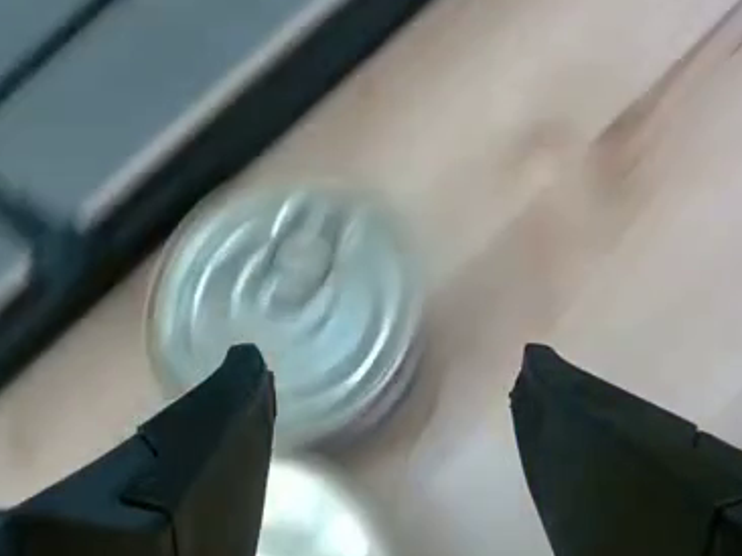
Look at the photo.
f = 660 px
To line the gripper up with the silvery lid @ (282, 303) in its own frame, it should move 2.5 centimeters left and 2.2 centimeters down.
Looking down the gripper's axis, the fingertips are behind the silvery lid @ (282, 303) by 8.5 centimeters.
